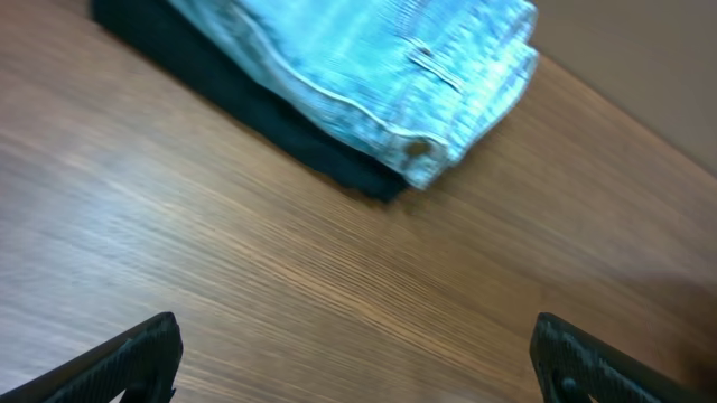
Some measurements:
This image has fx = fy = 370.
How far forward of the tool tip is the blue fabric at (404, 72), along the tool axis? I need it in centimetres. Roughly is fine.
~22 centimetres
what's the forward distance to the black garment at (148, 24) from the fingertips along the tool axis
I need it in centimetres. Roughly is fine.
~22 centimetres
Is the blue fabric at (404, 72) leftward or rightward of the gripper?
Right
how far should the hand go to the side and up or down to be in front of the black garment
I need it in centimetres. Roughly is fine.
Left: 15 centimetres and up: 7 centimetres
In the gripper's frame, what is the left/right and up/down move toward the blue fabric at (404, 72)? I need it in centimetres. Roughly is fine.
Right: 3 centimetres and up: 4 centimetres
